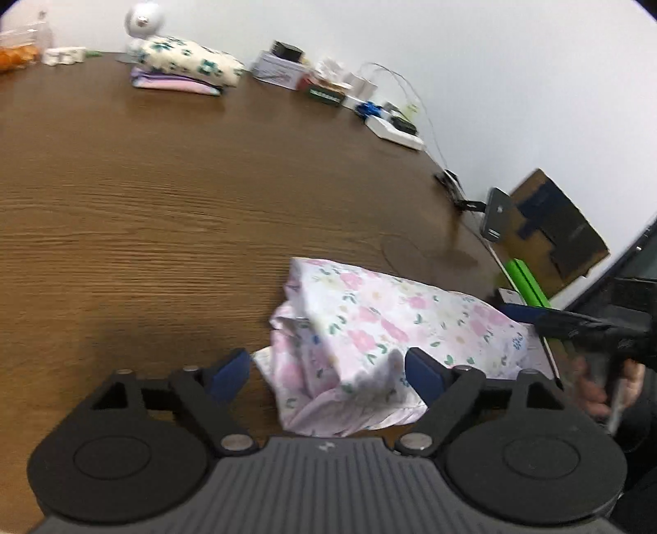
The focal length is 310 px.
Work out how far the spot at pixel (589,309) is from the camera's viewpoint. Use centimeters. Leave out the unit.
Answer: 82.2
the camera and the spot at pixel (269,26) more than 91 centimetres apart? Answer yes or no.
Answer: No
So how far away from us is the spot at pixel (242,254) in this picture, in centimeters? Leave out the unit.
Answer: 23.6
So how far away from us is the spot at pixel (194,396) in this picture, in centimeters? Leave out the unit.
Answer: 7.6
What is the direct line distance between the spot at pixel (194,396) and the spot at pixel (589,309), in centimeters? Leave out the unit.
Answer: 124.1
